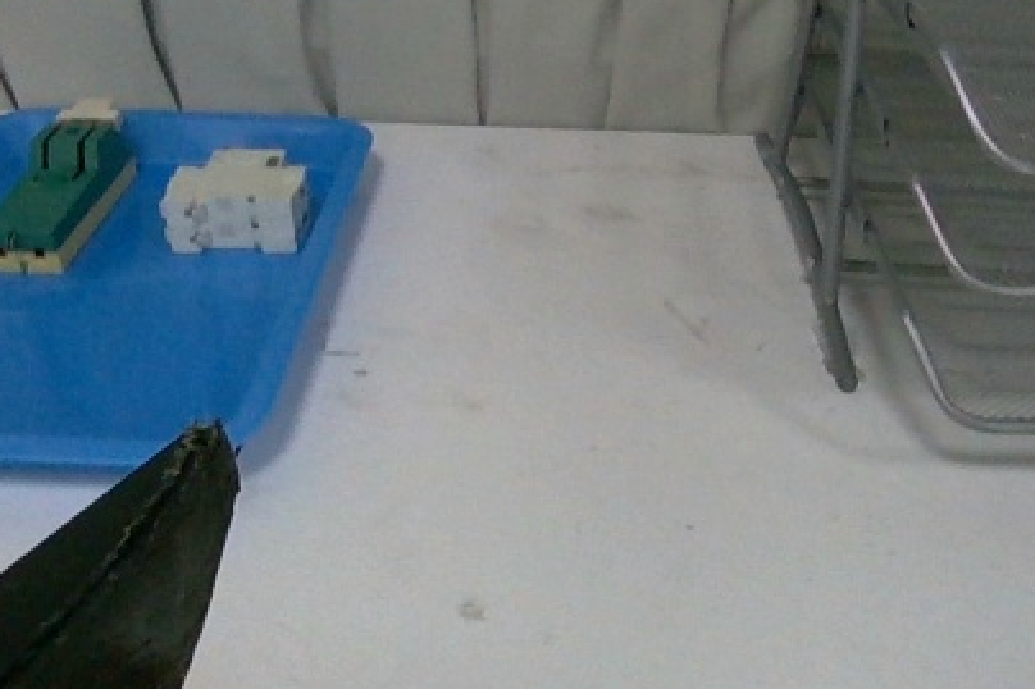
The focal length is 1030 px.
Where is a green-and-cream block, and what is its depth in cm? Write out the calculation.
Location: (57, 193)
Endpoints: (28, 172), (102, 224)
Apparent span = sqrt((102 - 28)^2 + (224 - 172)^2) = 90 px
True span ≈ 5.3 cm
Distance from the camera = focal length * true span / apparent span = 1030 * 5.3 / 90 = 60.7 cm
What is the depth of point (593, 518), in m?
0.432
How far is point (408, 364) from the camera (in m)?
0.516
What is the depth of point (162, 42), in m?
0.696
